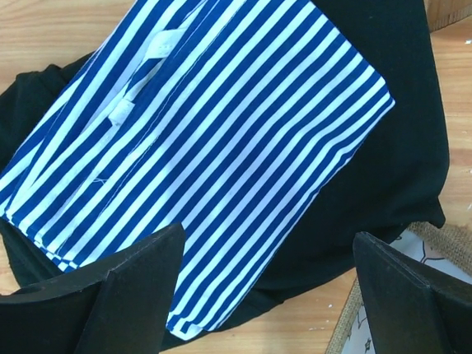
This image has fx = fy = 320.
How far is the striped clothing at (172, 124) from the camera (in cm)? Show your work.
Physical span ≈ 14.8 cm
Opposite edges: (89, 60), (297, 221)
Apparent span = √((297 - 89)² + (221 - 60)²) = 263 px
Distance from the camera = focal length × physical span / apparent span = 320 × 14.8 / 263 = 18.0 cm
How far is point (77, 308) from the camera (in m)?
0.07
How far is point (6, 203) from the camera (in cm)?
17.3
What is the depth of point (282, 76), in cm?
18.0
